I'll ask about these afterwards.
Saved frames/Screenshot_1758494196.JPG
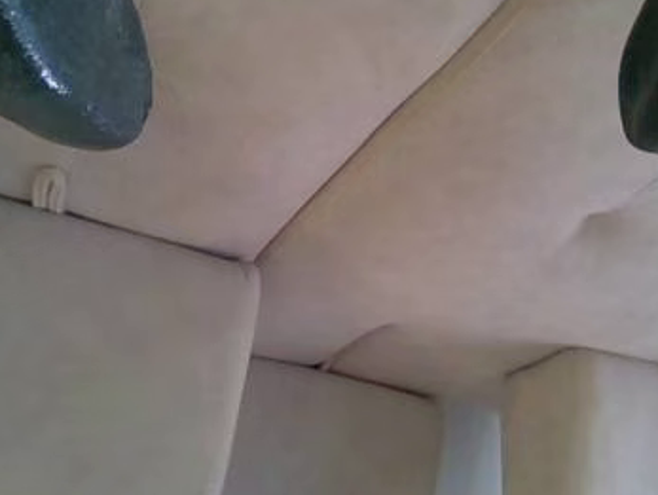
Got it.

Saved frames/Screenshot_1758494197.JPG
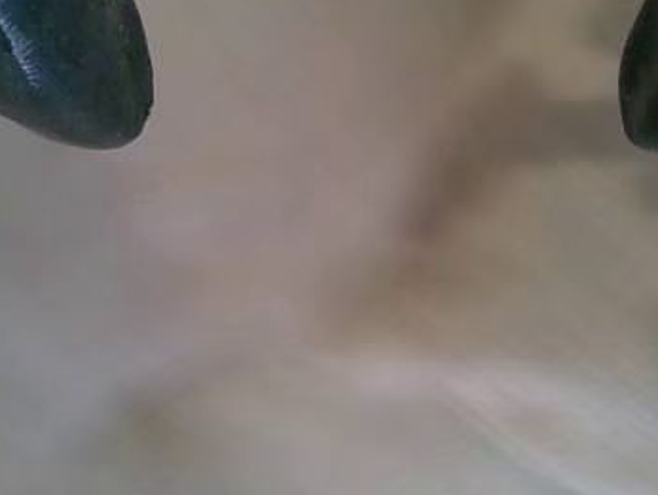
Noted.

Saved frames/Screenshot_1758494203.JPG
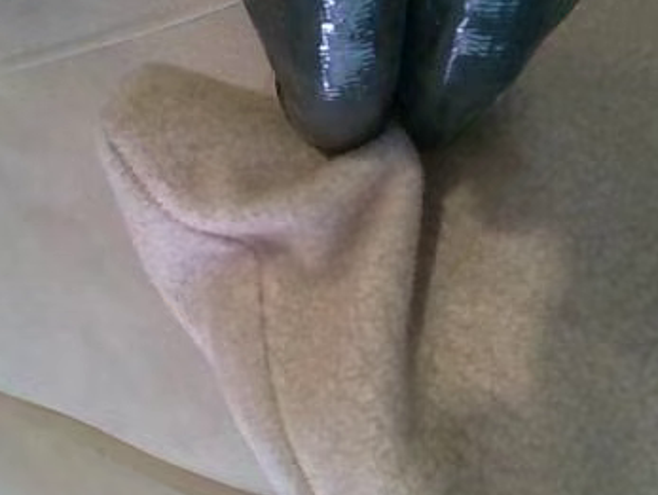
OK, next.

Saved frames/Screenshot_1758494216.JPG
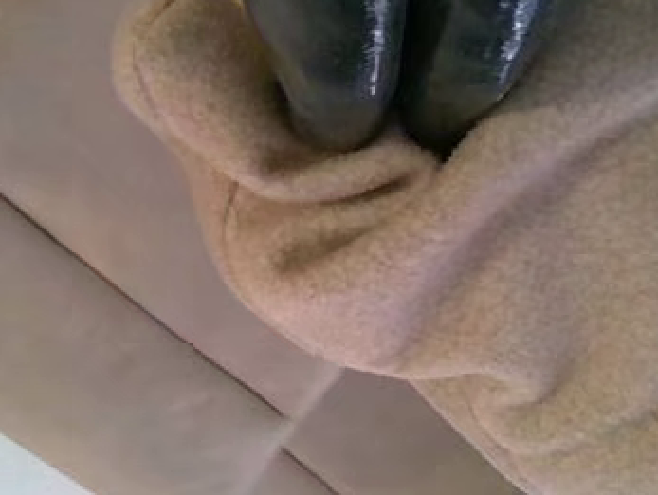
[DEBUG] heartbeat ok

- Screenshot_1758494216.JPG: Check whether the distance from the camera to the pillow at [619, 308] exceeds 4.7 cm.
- yes
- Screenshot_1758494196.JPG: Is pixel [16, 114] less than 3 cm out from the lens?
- no
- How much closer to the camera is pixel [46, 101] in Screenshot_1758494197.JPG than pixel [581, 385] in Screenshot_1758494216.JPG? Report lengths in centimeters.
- 3.5 cm
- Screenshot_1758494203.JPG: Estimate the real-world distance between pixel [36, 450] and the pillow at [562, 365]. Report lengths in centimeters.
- around 58.8 cm
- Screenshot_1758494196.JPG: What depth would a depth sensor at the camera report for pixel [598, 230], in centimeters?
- around 91.7 cm
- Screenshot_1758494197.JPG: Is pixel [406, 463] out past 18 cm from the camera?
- yes
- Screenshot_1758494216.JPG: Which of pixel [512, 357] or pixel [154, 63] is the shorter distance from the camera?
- pixel [154, 63]
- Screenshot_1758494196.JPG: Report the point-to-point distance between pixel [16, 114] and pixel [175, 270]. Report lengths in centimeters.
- around 90.5 cm
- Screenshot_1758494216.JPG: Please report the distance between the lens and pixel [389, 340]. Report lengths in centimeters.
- around 10.5 cm
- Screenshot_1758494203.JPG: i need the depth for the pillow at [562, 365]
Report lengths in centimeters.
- around 9.2 cm
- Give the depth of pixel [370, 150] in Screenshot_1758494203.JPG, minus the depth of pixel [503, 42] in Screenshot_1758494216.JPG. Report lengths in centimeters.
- 2.1 cm
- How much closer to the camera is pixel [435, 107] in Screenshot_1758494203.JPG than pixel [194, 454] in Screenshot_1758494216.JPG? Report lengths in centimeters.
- 79.2 cm
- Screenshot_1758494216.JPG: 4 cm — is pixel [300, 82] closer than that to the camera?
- no
